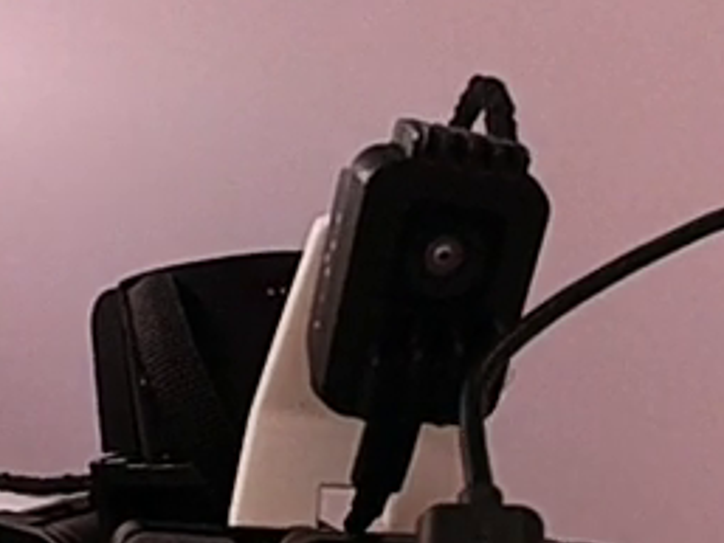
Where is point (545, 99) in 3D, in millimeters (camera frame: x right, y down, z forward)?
(138, -133, 721)

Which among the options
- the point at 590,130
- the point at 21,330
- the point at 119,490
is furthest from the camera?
the point at 590,130

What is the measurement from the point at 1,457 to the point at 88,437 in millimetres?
70

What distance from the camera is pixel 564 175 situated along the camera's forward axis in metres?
0.722

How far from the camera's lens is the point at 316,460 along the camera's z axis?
0.187 meters

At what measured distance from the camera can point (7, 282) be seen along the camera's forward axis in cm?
67.4

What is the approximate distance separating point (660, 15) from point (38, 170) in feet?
1.617

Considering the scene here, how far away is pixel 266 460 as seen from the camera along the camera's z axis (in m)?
0.188

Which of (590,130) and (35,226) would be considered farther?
(590,130)

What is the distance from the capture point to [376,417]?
17.5 cm

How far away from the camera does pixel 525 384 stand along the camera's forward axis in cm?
71.6

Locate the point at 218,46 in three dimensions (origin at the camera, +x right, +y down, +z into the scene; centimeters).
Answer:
(-10.6, -16.6, 69.1)

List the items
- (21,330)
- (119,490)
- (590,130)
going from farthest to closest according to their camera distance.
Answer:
(590,130), (21,330), (119,490)

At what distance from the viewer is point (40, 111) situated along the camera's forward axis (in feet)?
2.216

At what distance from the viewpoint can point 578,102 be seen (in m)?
0.724

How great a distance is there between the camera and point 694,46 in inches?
28.99

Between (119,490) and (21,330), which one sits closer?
(119,490)

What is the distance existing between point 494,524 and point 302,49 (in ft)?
2.058

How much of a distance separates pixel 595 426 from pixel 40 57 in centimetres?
50.7

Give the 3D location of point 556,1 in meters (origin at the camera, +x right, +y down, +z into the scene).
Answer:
(0.147, -0.213, 0.721)

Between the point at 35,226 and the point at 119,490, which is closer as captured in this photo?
the point at 119,490

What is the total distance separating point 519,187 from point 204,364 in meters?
0.115

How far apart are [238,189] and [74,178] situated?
0.395ft
